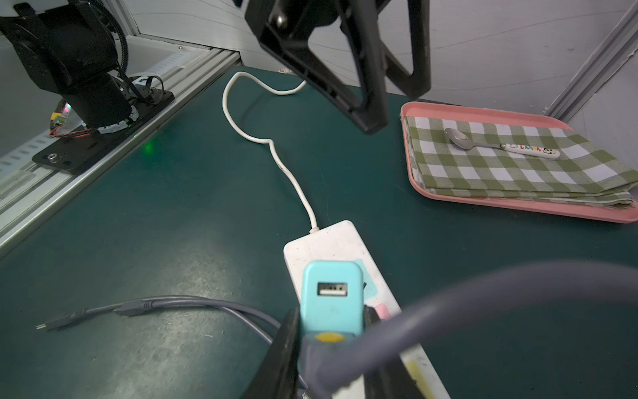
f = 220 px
Does the teal charger fit in 34 mm of space side to side? Answer: yes
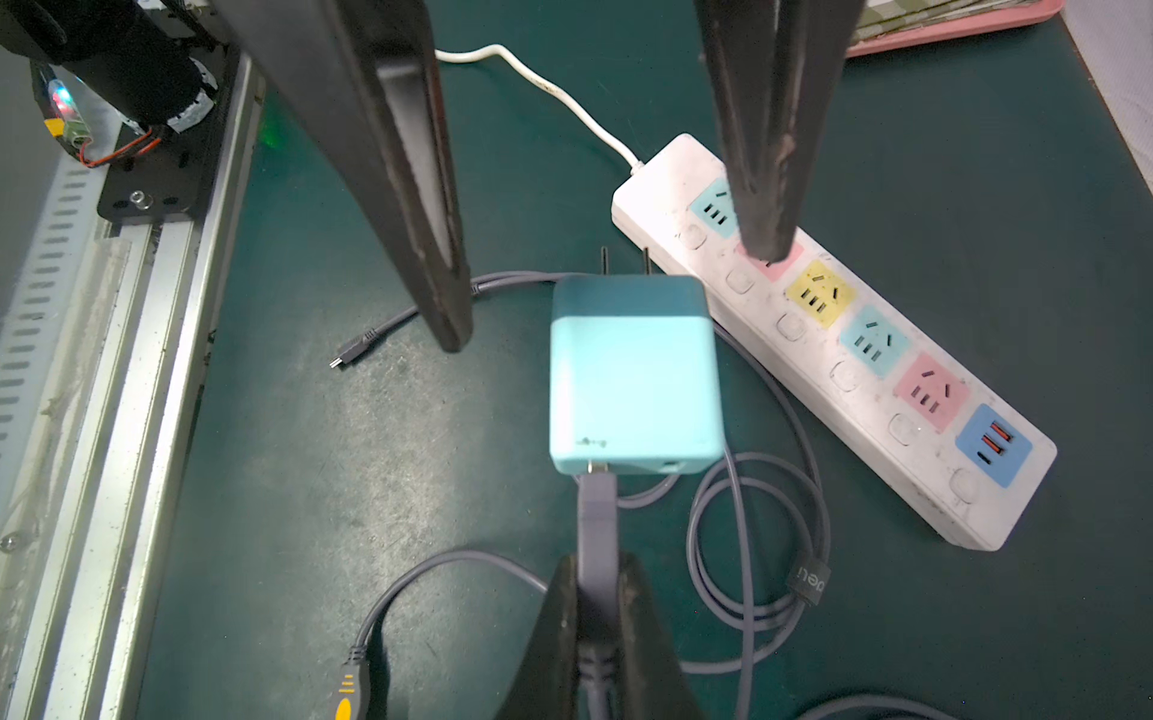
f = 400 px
Does the white power strip fit in 50 mm of space side to side? Answer: no
